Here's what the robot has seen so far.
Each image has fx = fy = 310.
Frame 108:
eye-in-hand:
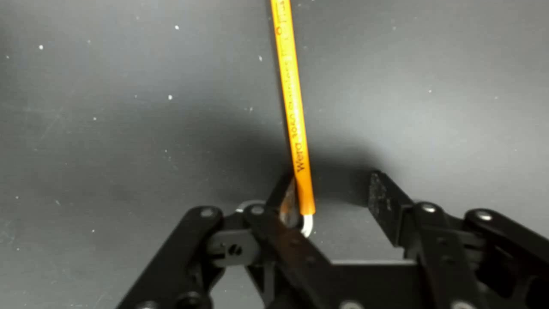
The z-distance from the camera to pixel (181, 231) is 10.9 centimeters.
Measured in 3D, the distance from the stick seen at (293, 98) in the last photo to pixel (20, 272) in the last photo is 17.1 centimeters.
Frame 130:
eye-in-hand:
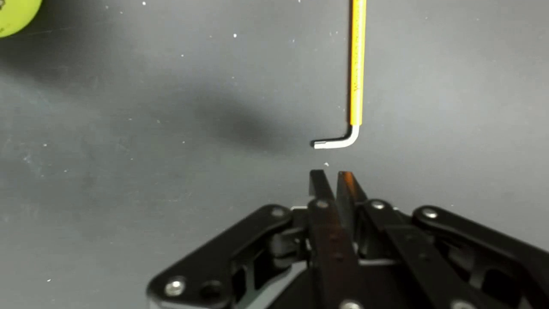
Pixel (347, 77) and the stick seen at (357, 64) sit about 1.1 centimeters from each other.
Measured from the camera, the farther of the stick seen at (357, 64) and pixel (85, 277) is pixel (85, 277).
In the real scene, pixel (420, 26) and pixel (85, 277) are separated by 32.6 centimeters, point to point.
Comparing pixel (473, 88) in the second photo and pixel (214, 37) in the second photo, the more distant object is pixel (473, 88) in the second photo.
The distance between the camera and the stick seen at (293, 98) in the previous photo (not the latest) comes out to 14.9 centimeters.
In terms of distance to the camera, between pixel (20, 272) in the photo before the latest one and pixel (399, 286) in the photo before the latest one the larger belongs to pixel (20, 272) in the photo before the latest one.
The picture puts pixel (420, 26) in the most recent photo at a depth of 21.1 centimeters.
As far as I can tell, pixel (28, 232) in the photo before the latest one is 16.2 centimeters from the camera.
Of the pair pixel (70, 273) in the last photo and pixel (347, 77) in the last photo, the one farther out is pixel (70, 273) in the last photo.
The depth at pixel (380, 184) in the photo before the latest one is 15.2 centimeters.
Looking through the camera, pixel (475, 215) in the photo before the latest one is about 11.8 centimeters away.
